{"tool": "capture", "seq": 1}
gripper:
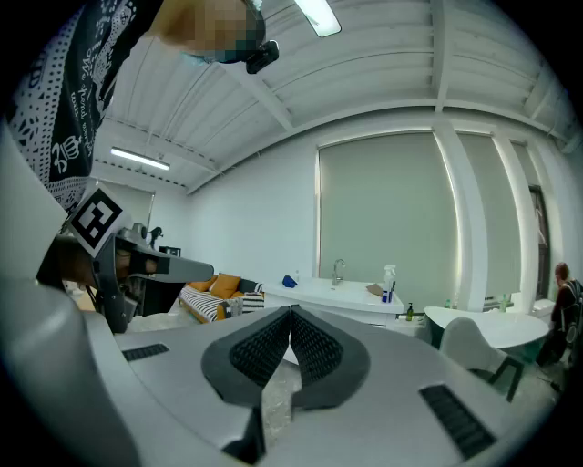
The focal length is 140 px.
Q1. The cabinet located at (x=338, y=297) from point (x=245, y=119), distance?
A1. Close to 8.1 feet.

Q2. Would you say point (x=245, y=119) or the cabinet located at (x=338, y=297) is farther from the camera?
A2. Point (x=245, y=119), by depth.

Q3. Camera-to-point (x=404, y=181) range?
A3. It's 3.8 feet away.

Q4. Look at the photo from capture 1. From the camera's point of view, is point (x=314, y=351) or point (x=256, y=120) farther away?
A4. Point (x=256, y=120) is farther.

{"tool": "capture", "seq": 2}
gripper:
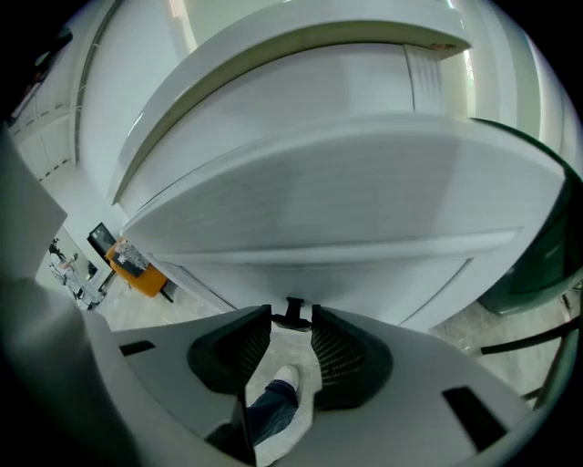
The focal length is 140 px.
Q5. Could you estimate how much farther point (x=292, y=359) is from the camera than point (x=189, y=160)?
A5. My estimate is 0.8 feet.

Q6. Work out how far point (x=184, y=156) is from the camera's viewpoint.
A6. Looks like 0.6 feet.

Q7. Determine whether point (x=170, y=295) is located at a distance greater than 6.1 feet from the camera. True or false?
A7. false

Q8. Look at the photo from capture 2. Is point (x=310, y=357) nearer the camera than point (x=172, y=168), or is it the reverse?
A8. Looks like point (x=172, y=168).

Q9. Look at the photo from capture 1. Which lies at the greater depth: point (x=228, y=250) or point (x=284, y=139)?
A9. The more distant is point (x=228, y=250).

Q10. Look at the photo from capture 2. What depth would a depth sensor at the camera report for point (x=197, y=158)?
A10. Roughly 0.6 feet.

